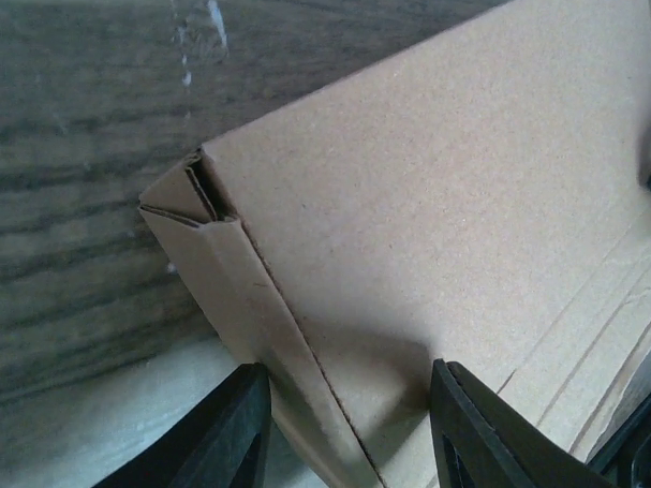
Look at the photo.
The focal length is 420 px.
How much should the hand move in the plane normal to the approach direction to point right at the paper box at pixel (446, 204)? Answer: In the tool frame, pointing the fingers straight at the paper box at pixel (446, 204) calls for a shift of 2.2 centimetres right and 3.7 centimetres up.
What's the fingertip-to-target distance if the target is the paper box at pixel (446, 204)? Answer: The paper box at pixel (446, 204) is 4.7 centimetres away.
